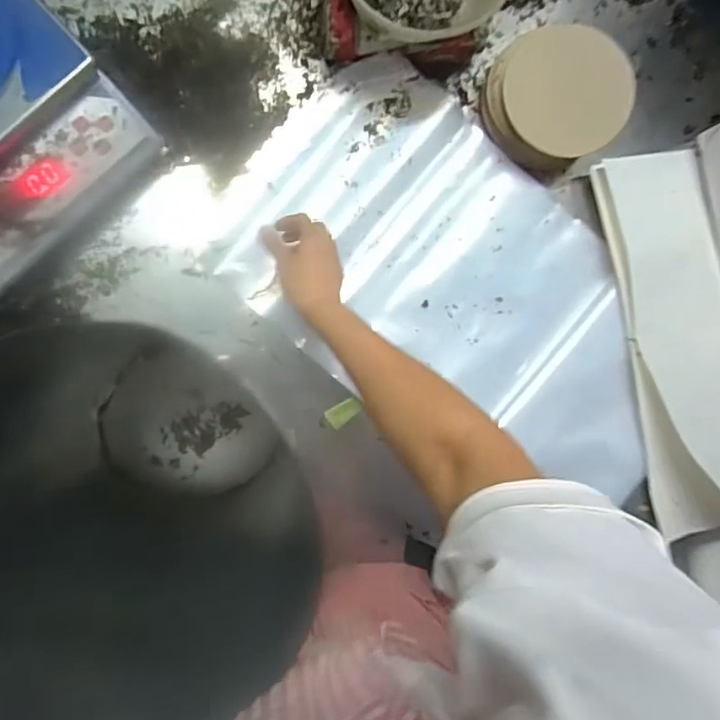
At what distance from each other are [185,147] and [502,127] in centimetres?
39.5

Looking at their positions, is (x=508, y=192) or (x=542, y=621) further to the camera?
(x=508, y=192)

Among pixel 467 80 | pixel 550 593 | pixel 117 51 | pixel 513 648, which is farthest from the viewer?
pixel 467 80

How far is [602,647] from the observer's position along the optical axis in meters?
0.241

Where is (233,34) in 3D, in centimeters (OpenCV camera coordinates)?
(-16.0, -41.0, 71.1)

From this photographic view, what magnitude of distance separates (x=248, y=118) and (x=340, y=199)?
15.6 cm

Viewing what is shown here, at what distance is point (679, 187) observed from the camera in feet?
2.653

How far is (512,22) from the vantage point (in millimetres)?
775

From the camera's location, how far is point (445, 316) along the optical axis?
2.518ft

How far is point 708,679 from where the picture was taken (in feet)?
0.738

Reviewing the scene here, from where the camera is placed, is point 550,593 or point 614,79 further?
point 614,79

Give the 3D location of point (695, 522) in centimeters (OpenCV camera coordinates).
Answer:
(40.4, 19.4, 77.6)

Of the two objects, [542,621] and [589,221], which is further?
[589,221]

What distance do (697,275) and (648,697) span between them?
2.391ft

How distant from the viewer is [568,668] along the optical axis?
0.233 meters

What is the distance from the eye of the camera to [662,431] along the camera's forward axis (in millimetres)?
768

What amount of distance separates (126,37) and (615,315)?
702mm

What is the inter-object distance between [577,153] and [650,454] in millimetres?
400

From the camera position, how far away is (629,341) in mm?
777

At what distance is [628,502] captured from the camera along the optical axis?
2.682ft

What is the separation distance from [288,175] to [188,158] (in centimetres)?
12.6

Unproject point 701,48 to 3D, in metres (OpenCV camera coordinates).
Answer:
(0.471, -0.436, 0.841)

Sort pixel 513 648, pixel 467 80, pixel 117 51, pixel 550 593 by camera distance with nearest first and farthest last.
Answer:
pixel 513 648 → pixel 550 593 → pixel 117 51 → pixel 467 80
